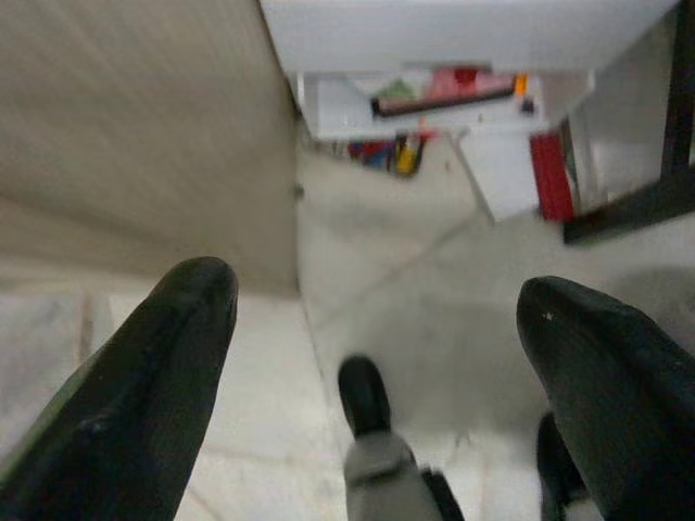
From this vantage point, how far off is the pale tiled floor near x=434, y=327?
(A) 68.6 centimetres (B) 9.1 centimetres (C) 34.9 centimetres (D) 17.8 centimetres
(A)
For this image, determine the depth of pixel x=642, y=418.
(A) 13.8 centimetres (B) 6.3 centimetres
(B)
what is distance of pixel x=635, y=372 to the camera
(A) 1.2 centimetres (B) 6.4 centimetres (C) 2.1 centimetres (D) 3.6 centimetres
(B)
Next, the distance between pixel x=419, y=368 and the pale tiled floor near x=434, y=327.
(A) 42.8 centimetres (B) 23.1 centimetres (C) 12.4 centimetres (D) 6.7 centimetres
(D)
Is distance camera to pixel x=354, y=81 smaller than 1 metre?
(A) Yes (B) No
(A)
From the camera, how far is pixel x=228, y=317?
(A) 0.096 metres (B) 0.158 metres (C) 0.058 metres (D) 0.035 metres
(A)
